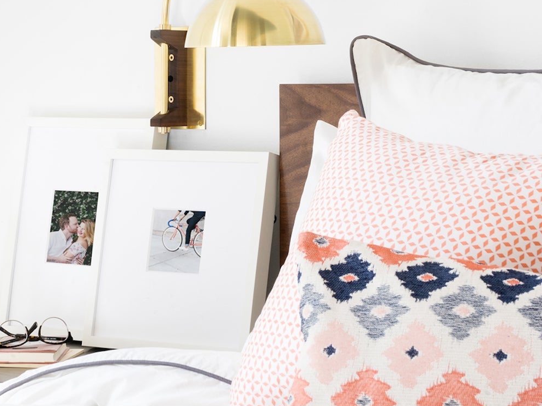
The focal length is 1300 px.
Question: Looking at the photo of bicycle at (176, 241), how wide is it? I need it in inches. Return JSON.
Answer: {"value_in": 4.6}

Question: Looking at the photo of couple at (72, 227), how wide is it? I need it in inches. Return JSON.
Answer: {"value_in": 3.2}

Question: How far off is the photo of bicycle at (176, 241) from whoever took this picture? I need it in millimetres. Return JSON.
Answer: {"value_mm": 2348}

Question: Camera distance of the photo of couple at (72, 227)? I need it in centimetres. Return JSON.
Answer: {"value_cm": 245.4}

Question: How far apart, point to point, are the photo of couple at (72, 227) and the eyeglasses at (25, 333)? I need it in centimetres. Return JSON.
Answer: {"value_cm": 21.2}

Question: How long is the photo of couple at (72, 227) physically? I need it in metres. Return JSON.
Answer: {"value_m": 0.138}

